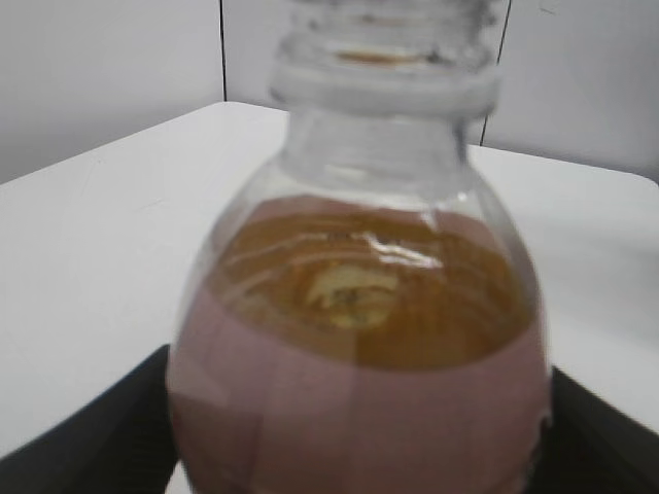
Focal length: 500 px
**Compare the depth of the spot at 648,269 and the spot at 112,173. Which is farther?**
The spot at 112,173.

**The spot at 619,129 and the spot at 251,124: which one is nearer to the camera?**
The spot at 619,129.

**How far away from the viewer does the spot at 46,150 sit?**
Approximately 58.1 cm.

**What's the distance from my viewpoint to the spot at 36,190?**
Approximately 47.3 cm.

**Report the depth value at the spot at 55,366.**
Approximately 28.4 cm.

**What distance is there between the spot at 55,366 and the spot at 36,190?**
Approximately 24.9 cm.

